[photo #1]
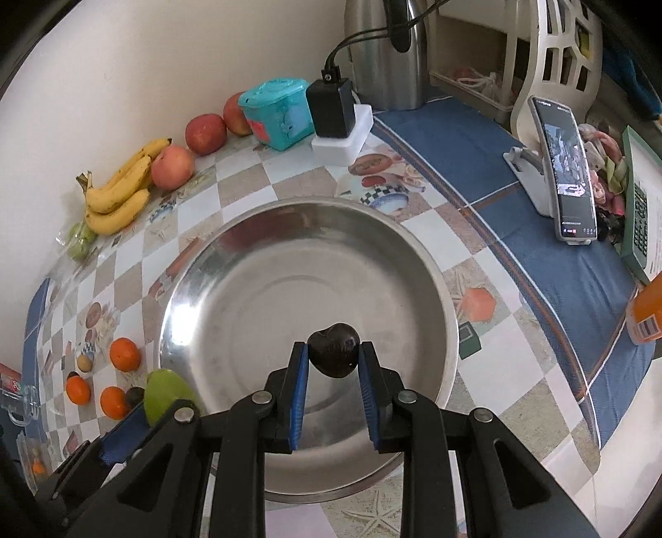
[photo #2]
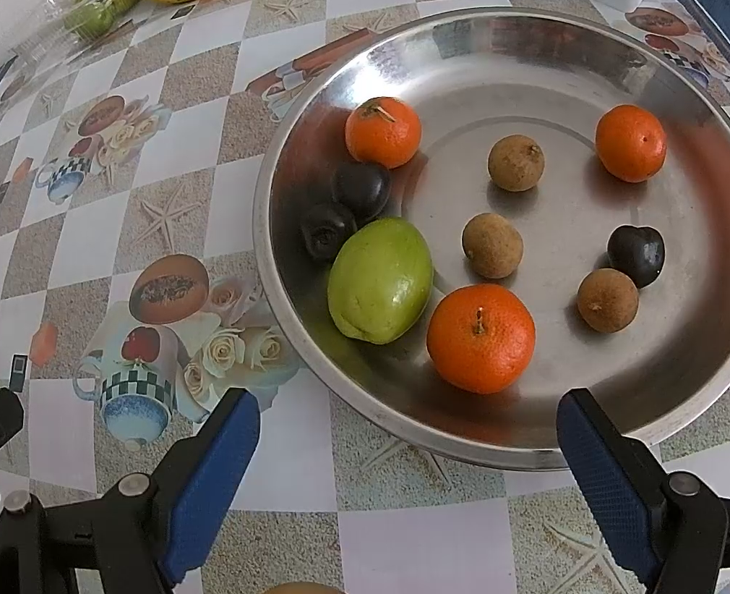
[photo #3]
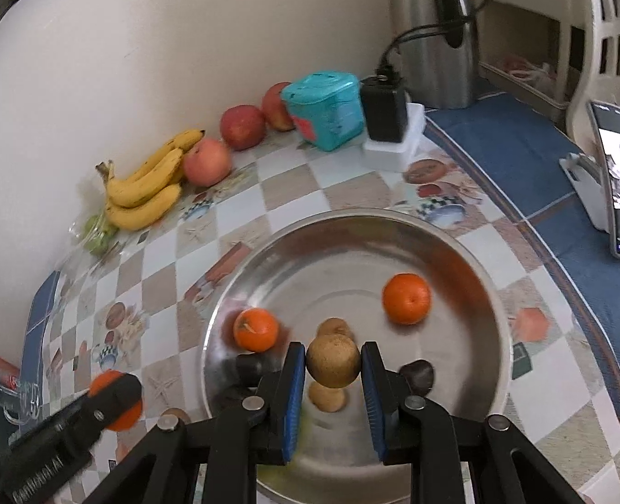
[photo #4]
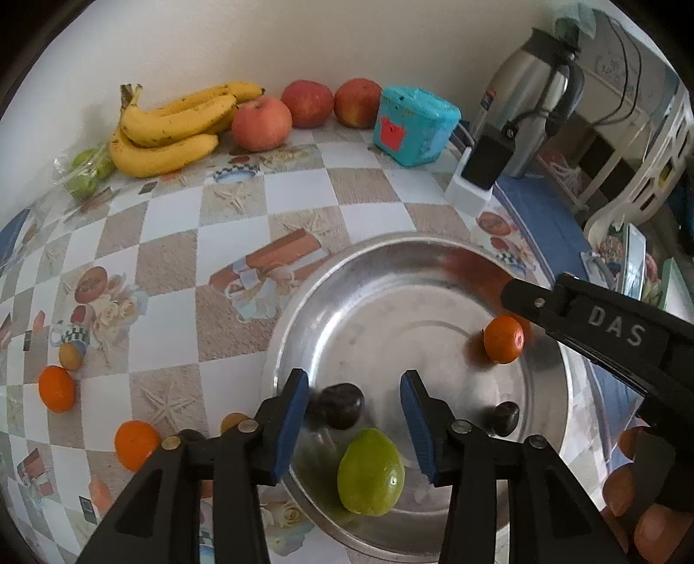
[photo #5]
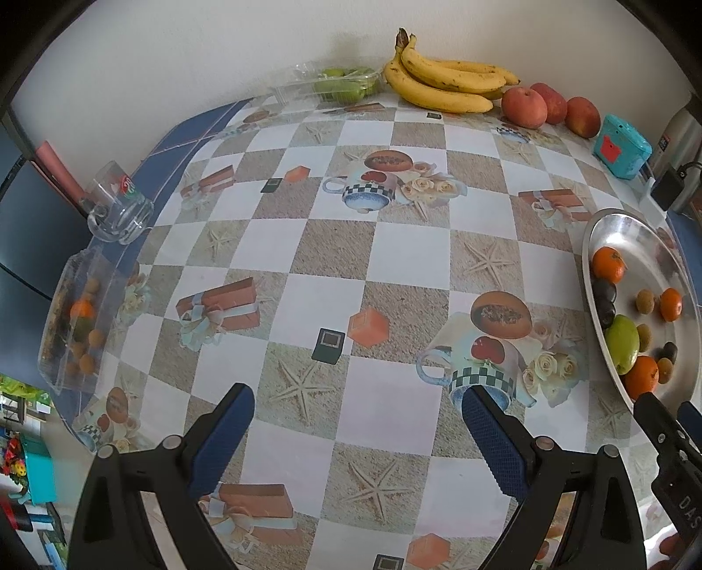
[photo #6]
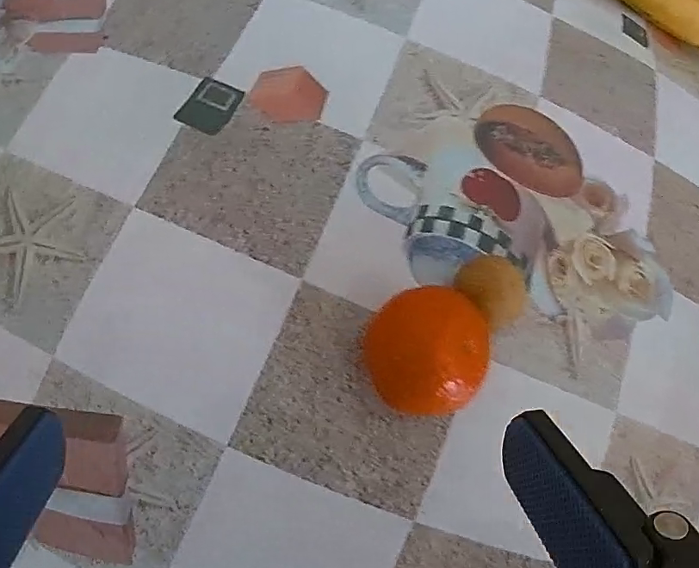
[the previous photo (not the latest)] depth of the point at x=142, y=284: 254 millimetres
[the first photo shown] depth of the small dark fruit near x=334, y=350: 120 millimetres
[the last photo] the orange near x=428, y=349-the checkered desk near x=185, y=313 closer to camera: the orange
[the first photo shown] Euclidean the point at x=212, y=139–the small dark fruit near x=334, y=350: 387 millimetres
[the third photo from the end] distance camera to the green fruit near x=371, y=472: 120 millimetres
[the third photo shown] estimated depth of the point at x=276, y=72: 412 millimetres
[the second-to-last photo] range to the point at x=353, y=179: 260 millimetres
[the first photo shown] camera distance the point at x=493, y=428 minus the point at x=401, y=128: -234 millimetres
